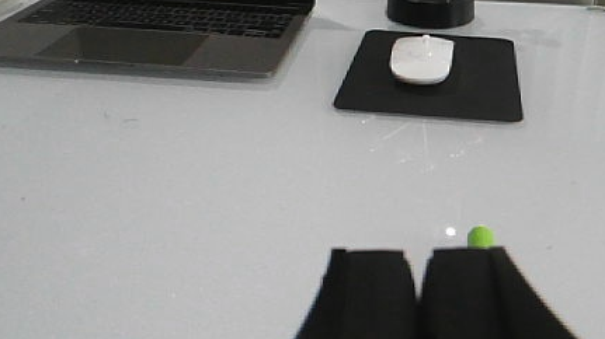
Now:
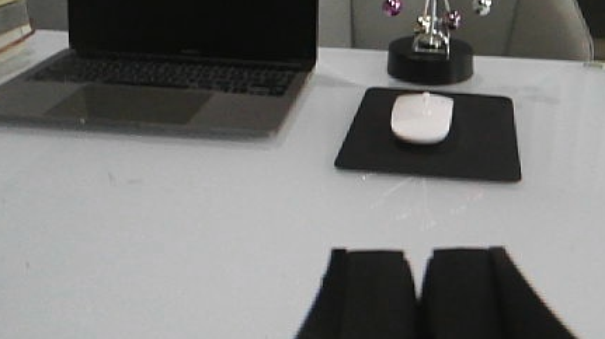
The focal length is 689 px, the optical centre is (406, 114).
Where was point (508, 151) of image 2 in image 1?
[510, 94]
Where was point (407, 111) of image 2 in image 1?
[407, 53]
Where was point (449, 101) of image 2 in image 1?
[450, 44]
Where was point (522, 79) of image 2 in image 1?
[524, 22]
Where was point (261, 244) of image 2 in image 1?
[260, 183]
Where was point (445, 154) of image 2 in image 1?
[446, 96]
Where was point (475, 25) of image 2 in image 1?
out of view
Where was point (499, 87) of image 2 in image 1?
[500, 30]
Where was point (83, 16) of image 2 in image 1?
out of view
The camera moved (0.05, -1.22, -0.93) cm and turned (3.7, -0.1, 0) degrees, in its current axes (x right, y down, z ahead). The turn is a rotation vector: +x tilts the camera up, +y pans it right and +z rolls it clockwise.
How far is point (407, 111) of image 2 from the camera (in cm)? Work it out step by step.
Match in image 1: (407, 53)
Lens distortion: small
Without the rotation = (407, 53) rotated by (-3.7, 0.1, 0) degrees = (408, 98)
Shift in y = 98 - 111 = -13 px
Pixels from centre = 98 - 114 = -16 px
Depth = (focal length * move down - pixels from centre * move ahead) / shift = (689 * (-1.22) - (-16) * (-0.93)) / (-13) = (-840.58 - 14.88) / (-13) = -855.46 / (-13) = 65.8 cm
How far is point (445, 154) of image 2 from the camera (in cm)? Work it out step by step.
Match in image 1: (446, 96)
Lens distortion: small
Without the rotation = (446, 96) rotated by (-3.7, 0.1, 0) degrees = (447, 141)
Shift in y = 141 - 154 = -13 px
Pixels from centre = 141 - 114 = 27 px
Depth = (focal length * move down - pixels from centre * move ahead) / shift = (689 * (-1.22) - 27 * (-0.93)) / (-13) = (-840.58 - (-25.11)) / (-13) = -815.47 / (-13) = 62.7 cm
